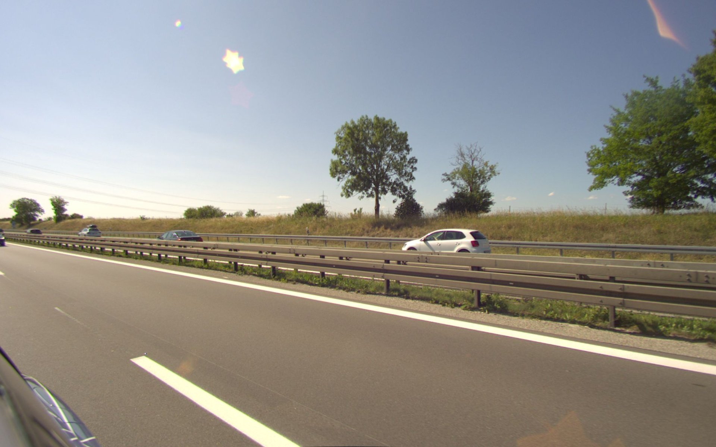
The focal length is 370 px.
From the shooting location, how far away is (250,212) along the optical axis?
49995 millimetres

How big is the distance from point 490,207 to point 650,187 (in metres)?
10.0

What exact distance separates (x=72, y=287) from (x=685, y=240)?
2373 cm

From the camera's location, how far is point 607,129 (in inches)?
978

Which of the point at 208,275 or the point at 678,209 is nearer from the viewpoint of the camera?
the point at 208,275

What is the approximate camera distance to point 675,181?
20.2 metres

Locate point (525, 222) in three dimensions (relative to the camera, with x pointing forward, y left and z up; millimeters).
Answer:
(23322, -10873, -4)

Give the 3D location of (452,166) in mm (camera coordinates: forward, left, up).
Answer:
(30659, -8259, 4478)

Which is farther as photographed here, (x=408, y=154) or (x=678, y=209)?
(x=408, y=154)

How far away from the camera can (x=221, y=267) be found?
42.3ft

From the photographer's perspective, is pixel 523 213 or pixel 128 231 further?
pixel 128 231

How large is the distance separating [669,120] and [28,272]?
31.7 m

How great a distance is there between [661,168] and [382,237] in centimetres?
1771

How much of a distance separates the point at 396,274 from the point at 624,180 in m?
21.5

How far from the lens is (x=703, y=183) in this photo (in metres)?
22.3

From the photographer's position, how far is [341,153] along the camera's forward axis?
102 feet

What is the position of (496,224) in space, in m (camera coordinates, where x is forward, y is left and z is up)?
(24.25, -9.37, -0.17)

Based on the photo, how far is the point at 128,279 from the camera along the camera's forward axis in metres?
10.9

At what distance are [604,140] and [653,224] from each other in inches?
374

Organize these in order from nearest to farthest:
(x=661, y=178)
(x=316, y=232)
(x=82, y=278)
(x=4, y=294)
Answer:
1. (x=4, y=294)
2. (x=82, y=278)
3. (x=661, y=178)
4. (x=316, y=232)

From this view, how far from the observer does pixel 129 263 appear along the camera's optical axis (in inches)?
639

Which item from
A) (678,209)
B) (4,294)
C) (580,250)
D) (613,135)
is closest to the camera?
(4,294)

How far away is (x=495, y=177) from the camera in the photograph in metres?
29.9
